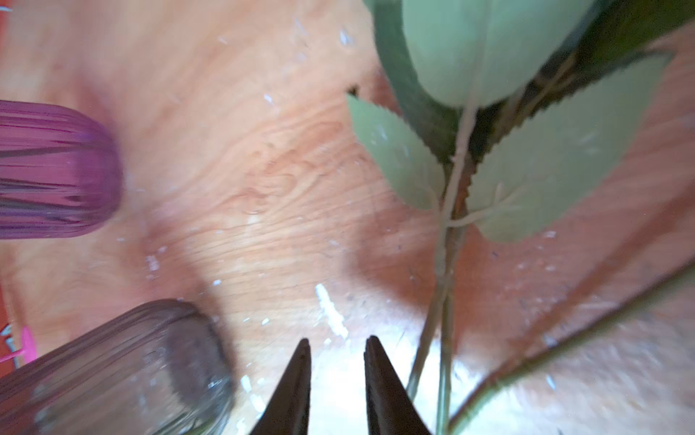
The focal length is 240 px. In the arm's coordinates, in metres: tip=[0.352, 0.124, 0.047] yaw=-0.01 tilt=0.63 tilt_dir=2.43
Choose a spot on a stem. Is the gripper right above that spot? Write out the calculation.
Stem: at (500, 378)
Spot straight below the gripper: (365, 315)
Gap right in the image ≈ 0.056 m
Gap up in the image ≈ -0.011 m
Image right, in the arm's axes = (cos(yaw), sin(yaw)) = (cos(-0.01), sin(-0.01)) = (1.000, -0.010)
Image up, in the arm's axes = (-sin(yaw), cos(yaw)) = (0.010, 1.000)
Move = gap right × image right + gap up × image up = 0.056 × (1.000, -0.010) + (-0.011) × (0.010, 1.000) = (0.056, -0.012) m
Target = tip + move = (0.352, 0.124) + (0.056, -0.012) = (0.408, 0.112) m
Length of the move = √(0.056² + (-0.012)²) = 0.057 m
Lined up (within 0.02 m)? 0.057 ≥ 0.02, so no
